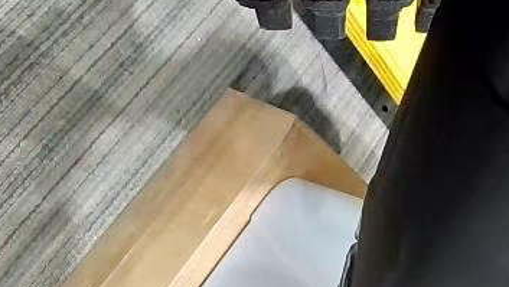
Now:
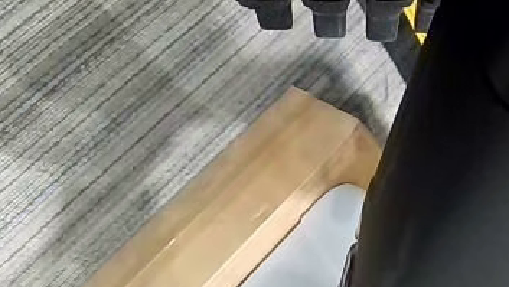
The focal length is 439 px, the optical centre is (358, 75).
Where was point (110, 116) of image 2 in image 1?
[40, 142]
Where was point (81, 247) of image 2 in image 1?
[30, 277]
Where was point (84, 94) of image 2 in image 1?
[9, 124]
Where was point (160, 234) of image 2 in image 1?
[112, 252]
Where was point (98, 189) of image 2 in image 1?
[40, 218]
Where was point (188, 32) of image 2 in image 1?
[111, 48]
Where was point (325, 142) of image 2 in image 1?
[266, 139]
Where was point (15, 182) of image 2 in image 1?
out of view
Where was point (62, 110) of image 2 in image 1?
out of view
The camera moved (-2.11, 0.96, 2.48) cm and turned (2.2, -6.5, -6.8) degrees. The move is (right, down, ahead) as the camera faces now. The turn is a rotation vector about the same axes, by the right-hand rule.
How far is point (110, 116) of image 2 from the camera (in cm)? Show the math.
Match in image 1: (40, 142)
Lens distortion: small
Without the rotation = (40, 142) rotated by (-2.2, 6.5, 6.8) degrees = (103, 121)
Shift in x = 103 - 110 = -7 px, too small to triangulate
Depth ≈ 51.7 cm
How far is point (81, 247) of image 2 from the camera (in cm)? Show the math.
Match in image 1: (30, 277)
Lens distortion: small
Without the rotation = (30, 277) rotated by (-2.2, 6.5, 6.8) degrees = (77, 246)
Shift in x = 77 - 81 = -4 px, too small to triangulate
Depth ≈ 52.8 cm
